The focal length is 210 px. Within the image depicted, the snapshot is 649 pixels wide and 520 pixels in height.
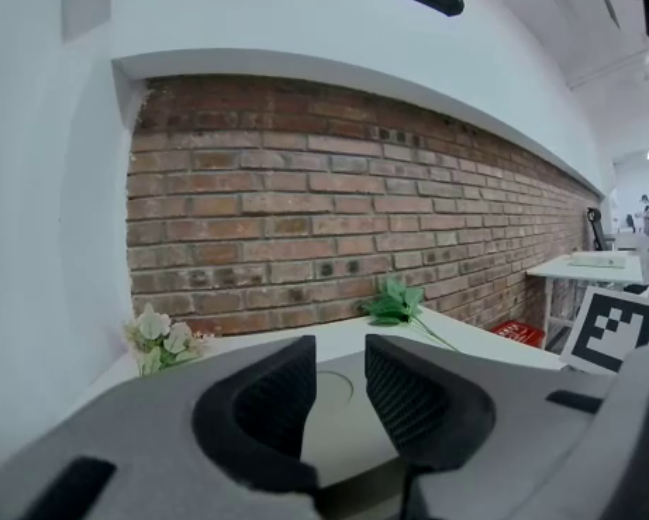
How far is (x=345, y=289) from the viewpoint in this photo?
1.923 feet

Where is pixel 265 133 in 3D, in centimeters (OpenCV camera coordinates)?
(-16.2, -33.1, 49.2)

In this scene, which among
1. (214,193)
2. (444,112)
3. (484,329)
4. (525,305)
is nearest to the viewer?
(214,193)

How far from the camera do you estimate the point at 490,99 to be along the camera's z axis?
0.543 metres

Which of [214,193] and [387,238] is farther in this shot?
[387,238]

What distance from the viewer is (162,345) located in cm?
34.4

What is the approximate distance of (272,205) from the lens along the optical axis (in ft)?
1.688

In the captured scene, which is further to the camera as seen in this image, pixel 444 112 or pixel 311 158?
pixel 444 112

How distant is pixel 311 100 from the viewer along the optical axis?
0.513m

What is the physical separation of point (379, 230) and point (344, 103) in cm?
41.0

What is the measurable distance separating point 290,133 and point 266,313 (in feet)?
1.576

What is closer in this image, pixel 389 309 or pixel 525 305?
pixel 389 309

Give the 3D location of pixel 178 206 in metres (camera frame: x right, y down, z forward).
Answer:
(-0.356, -0.120, 0.450)

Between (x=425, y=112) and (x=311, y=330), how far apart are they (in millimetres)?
845

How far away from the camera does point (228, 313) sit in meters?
0.504

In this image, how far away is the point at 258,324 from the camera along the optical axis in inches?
20.72

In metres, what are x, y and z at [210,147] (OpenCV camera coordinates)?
(-0.293, -0.276, 0.457)

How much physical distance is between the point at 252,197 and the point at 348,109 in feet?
1.307

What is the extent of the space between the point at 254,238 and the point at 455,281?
2.308 feet

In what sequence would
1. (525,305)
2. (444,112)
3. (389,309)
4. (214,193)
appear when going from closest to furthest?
(214,193), (389,309), (444,112), (525,305)

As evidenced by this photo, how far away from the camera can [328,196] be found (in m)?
0.555

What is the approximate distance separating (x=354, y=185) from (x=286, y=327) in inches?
16.99

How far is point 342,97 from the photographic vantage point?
1.760 ft
